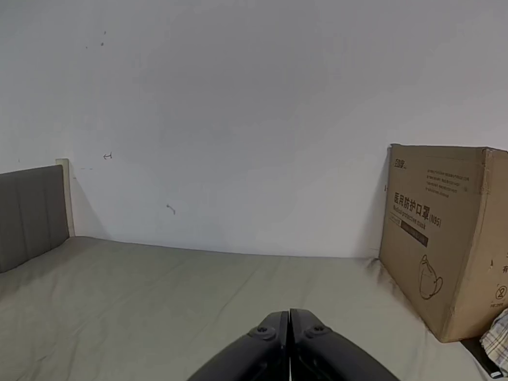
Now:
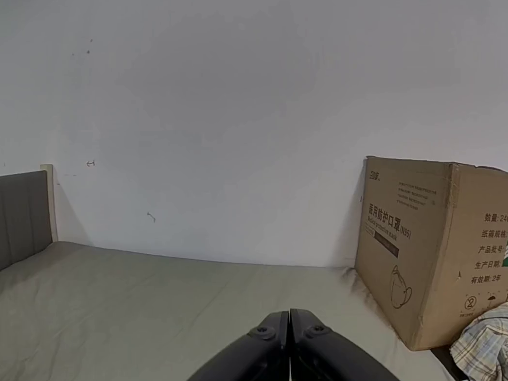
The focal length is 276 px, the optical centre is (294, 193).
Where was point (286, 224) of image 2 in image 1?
[309, 214]
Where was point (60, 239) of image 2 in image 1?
[77, 234]
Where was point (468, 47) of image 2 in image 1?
[488, 34]
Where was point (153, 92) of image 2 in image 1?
[170, 82]
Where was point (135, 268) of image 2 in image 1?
[155, 262]
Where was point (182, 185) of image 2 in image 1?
[202, 176]
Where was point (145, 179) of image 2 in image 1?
[164, 171]
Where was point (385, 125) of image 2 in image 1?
[409, 112]
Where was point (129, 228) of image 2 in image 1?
[148, 221]
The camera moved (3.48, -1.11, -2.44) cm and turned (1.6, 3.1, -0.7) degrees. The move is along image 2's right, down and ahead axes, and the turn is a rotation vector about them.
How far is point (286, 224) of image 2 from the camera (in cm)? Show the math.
In image 1: (309, 214)
Lens distortion: small
Corrected for the turn = (309, 214) rotated by (-1.6, -3.1, 0.7) degrees = (294, 222)
Parallax in x = 294 - 286 = 8 px, too small to triangulate
Estimated depth ≈ 117.5 cm
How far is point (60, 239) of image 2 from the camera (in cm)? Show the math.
In image 1: (77, 234)
Lens distortion: too large to triangulate
Estimated depth ≈ 109.4 cm
